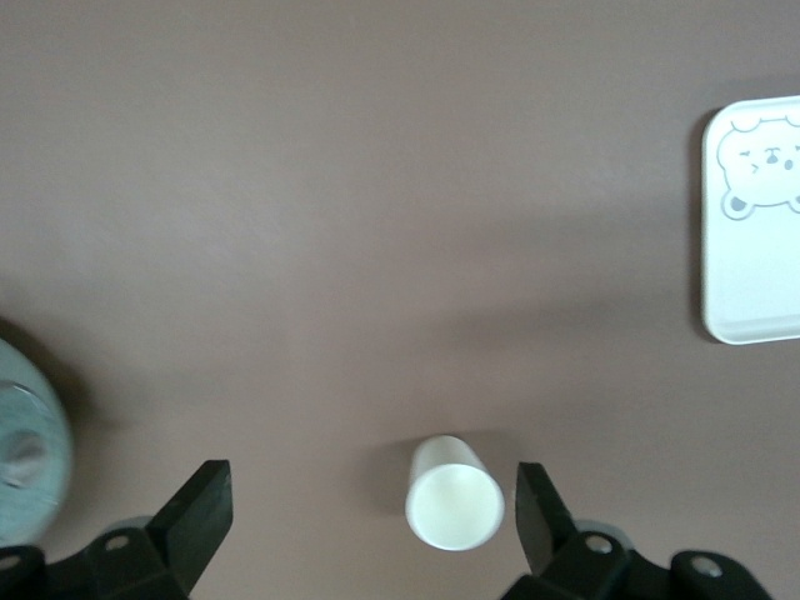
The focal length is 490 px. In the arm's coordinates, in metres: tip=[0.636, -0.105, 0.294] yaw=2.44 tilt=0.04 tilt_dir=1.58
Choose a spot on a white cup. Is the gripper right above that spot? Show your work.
White cup: at (454, 500)
Where the gripper would land: (385, 334)
Offset right in the image: about 0.055 m
Offset up in the image: about -0.127 m
Image right, in the arm's axes = (cos(yaw), sin(yaw)) = (cos(2.44), sin(2.44)) = (-0.764, 0.645)
Image up, in the arm's axes = (-sin(yaw), cos(yaw)) = (-0.645, -0.764)
Move = offset right * image right + offset up * image up = 0.055 * (-0.764, 0.645) + (-0.127) * (-0.645, -0.764) = (0.040, 0.133) m
Target = tip + move = (0.636, -0.105) + (0.040, 0.133) = (0.676, 0.028) m
Length of the move = sqrt(0.040^2 + 0.133^2) = 0.139 m
Lined up (within 0.02 m)? 0.139 >= 0.02, so no
